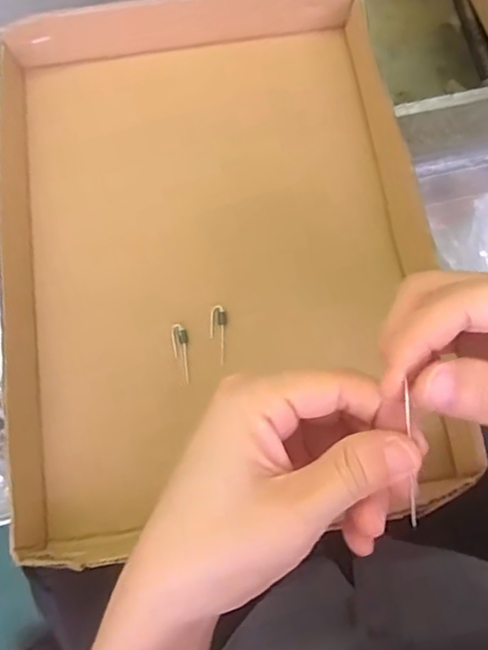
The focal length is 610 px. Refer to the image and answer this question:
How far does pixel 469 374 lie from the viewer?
199 mm

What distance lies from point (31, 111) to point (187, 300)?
161mm

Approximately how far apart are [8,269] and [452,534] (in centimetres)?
44.9

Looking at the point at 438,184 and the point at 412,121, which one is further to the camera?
the point at 438,184

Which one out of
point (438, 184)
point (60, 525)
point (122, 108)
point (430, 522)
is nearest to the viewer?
point (60, 525)

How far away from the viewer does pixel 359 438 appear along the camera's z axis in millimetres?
216

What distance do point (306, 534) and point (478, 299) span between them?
0.098 meters

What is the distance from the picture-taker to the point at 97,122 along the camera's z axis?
0.404 meters

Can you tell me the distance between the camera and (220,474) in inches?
8.43

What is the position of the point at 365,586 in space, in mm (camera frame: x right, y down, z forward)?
(84, 180, 434)

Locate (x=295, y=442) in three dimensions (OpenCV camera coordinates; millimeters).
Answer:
(21, 47, 246)

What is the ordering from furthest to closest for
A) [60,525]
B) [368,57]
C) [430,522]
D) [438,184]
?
1. [430,522]
2. [438,184]
3. [368,57]
4. [60,525]

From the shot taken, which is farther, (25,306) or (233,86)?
(233,86)

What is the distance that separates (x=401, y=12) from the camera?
20.52 inches

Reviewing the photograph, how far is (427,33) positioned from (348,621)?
473 mm

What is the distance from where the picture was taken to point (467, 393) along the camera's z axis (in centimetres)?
19.9

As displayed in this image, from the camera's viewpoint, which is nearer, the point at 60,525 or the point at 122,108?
the point at 60,525

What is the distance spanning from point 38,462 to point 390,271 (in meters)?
0.224

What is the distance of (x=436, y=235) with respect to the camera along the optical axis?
0.410 metres

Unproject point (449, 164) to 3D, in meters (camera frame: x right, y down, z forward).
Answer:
(0.129, -0.101, 0.379)

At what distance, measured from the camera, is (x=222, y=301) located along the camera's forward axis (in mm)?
380

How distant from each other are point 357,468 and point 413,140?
24.2 cm

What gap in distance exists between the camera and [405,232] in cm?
34.8
